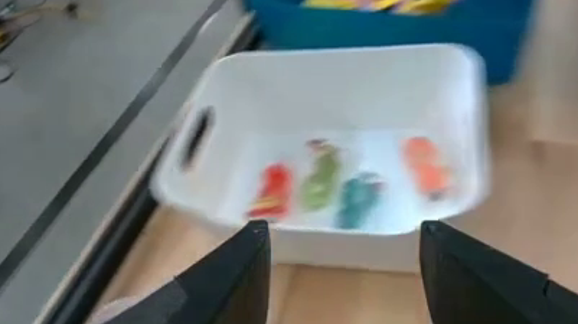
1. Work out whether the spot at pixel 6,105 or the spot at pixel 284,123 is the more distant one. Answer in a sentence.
The spot at pixel 6,105 is further.
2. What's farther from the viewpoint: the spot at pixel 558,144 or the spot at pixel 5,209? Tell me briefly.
The spot at pixel 5,209, I'd say.
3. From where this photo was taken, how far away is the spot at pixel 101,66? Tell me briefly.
About 219.0 cm from the camera.
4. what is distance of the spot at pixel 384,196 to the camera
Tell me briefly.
Somewhere near 34.1 cm.
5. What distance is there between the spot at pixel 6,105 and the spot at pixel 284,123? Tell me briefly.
220.2 cm
